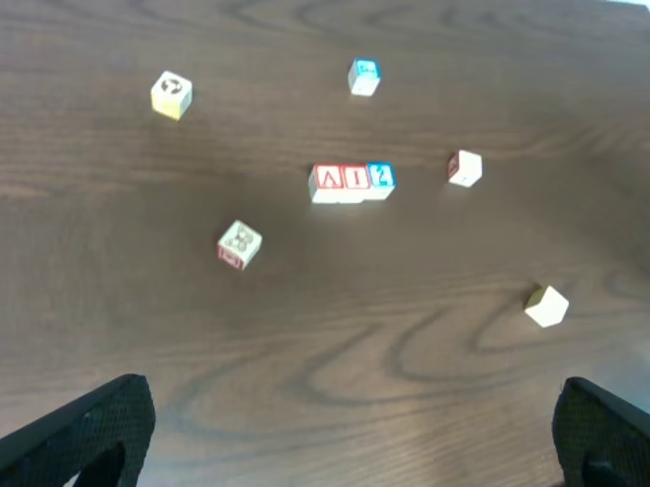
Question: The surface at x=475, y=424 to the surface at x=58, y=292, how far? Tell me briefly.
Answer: A string stretched from the surface at x=475, y=424 to the surface at x=58, y=292 would measure 406 mm.

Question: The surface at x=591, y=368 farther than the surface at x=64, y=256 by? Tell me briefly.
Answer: Relative to the surface at x=64, y=256, the surface at x=591, y=368 is further back by 98 mm.

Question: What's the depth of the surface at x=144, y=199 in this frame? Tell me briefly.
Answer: The estimated depth of the surface at x=144, y=199 from the camera is 435 mm.

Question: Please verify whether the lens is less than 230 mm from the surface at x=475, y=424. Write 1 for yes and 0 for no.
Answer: 0

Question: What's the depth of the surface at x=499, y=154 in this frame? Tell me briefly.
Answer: In camera coordinates, the surface at x=499, y=154 has a depth of 588 mm.

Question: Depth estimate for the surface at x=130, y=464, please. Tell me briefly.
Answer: In camera coordinates, the surface at x=130, y=464 has a depth of 90 mm.

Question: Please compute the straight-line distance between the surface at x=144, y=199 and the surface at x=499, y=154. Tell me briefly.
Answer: The distance from the surface at x=144, y=199 to the surface at x=499, y=154 is 447 mm.

